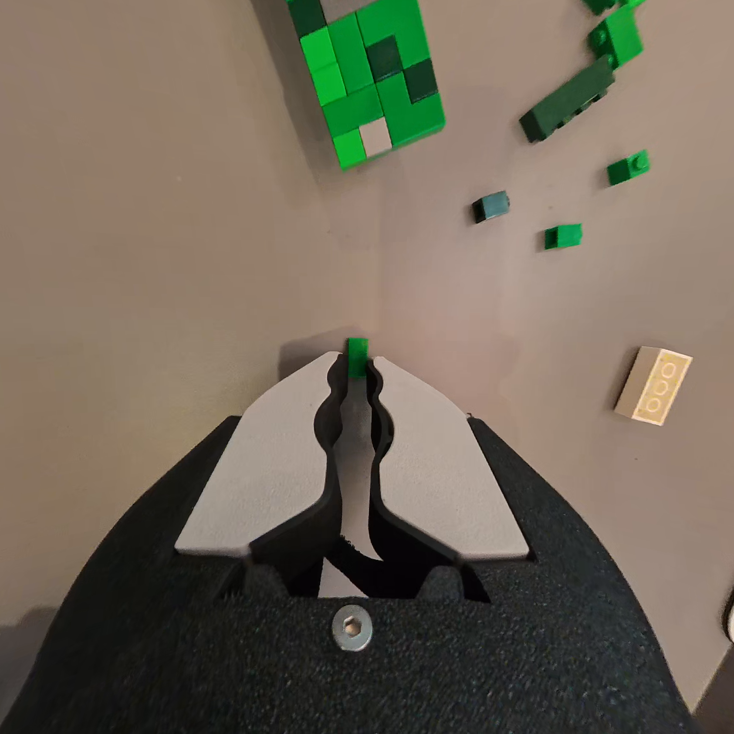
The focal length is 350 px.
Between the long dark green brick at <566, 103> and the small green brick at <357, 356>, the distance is 11.8 centimeters.
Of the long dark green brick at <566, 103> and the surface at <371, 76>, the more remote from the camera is the long dark green brick at <566, 103>.
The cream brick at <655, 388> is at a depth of 15.7 centimeters.
